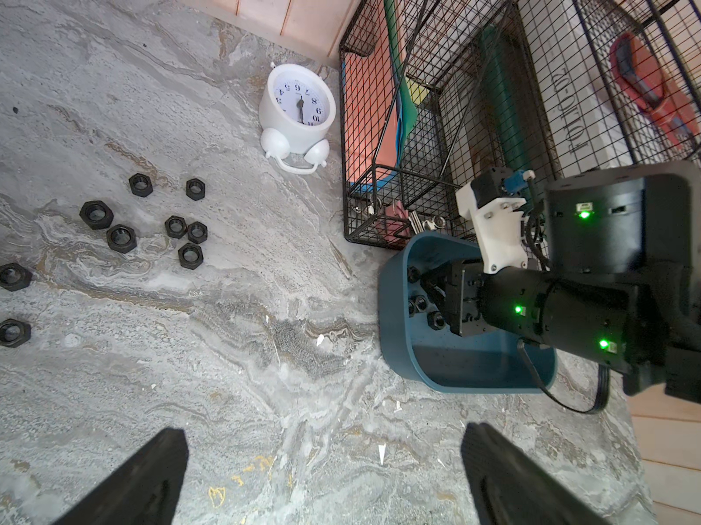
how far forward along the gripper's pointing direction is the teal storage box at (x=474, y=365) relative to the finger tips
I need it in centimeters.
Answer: about 23.3 centimeters
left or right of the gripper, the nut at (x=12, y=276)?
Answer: left
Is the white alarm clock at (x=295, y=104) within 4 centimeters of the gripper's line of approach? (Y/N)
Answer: N
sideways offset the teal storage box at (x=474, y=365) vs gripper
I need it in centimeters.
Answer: right: 20.0 centimeters
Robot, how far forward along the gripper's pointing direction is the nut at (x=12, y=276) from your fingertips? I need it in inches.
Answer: about 5.4 inches
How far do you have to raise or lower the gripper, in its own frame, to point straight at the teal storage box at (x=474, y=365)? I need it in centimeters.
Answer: down: 19.8 centimeters
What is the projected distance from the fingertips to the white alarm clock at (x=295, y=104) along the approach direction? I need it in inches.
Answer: about 13.0 inches
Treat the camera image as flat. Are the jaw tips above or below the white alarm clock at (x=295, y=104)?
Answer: below
